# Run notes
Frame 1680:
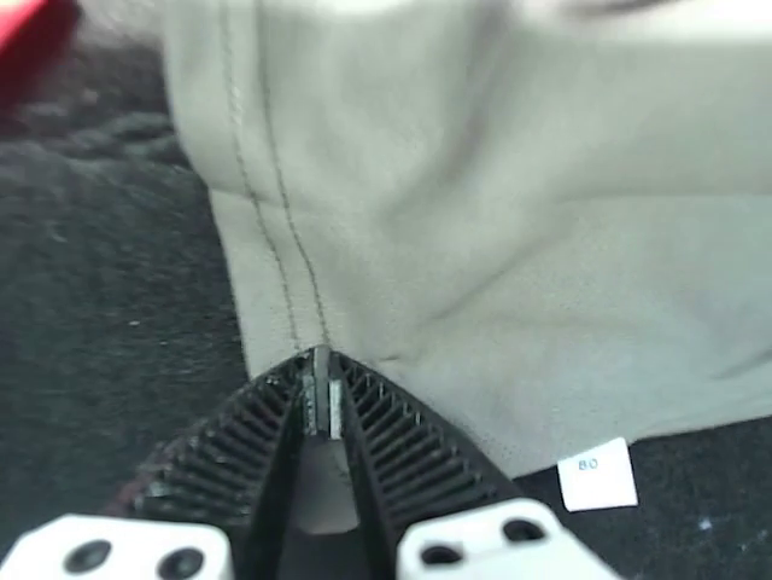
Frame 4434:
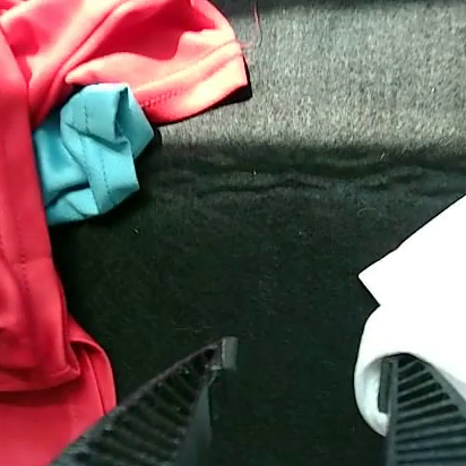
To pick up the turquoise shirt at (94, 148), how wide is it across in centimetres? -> about 4.6 centimeters
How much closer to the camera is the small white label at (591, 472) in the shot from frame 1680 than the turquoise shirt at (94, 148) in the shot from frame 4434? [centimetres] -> 4.3 centimeters
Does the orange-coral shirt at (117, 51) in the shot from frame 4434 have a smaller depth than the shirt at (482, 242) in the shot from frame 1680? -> no
